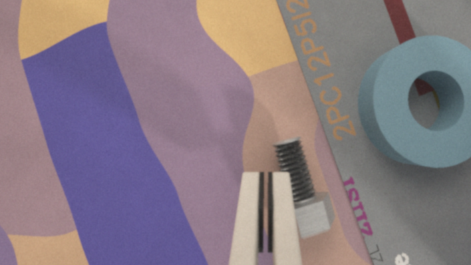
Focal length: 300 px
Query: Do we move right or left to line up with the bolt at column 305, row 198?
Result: Right
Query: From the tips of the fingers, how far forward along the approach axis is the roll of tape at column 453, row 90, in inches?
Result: 1.6 inches
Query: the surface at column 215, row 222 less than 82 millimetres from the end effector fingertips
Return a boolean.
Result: True
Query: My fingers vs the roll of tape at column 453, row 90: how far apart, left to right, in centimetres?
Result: 10.3 centimetres to the right
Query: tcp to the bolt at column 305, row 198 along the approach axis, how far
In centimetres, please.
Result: 0.6 centimetres
